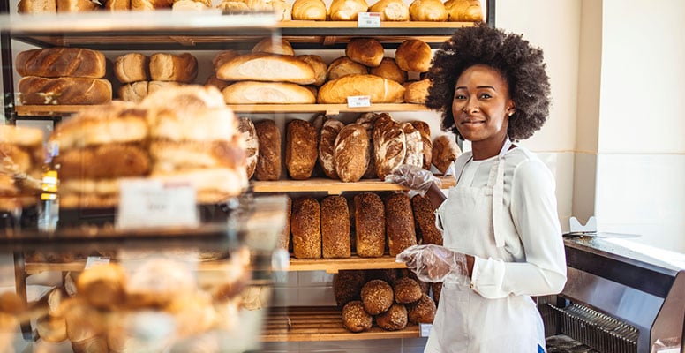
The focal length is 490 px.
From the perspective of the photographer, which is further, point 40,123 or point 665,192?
point 665,192

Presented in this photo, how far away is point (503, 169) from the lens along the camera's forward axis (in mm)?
1570

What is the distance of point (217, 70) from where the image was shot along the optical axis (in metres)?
0.74

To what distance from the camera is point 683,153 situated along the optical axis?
271 cm

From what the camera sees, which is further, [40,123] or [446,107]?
[446,107]

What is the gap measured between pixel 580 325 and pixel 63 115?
2102mm

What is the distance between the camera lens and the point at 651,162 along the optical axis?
271cm

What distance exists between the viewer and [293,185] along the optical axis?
2150 millimetres

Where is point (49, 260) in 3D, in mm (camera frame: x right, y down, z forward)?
(-405, 117, 683)

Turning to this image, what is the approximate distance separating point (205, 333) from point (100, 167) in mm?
255

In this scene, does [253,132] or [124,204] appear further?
[253,132]

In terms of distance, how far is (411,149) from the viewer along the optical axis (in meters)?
2.42

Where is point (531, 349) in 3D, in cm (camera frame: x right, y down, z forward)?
(62, 57, 161)

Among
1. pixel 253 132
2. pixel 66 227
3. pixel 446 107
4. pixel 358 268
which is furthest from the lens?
pixel 358 268

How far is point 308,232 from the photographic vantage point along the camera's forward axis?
2383 mm

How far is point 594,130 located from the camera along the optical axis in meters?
2.72

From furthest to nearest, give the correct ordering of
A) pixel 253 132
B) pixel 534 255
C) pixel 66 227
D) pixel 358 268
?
pixel 358 268, pixel 534 255, pixel 253 132, pixel 66 227

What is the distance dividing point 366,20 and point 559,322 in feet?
5.26

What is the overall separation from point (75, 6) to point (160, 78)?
3.86 ft

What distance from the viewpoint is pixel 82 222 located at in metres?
0.62

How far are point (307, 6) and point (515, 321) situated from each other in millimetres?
1539

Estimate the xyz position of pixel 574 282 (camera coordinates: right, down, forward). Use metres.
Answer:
(0.99, 0.46, 2.11)

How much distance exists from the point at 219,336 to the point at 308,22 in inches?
68.6
